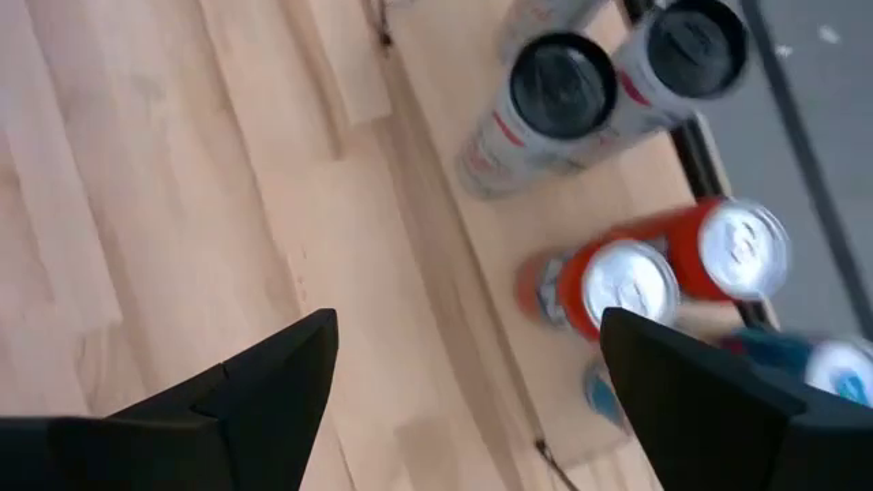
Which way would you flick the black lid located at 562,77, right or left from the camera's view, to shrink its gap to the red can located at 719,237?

right

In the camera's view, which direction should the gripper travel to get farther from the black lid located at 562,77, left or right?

left

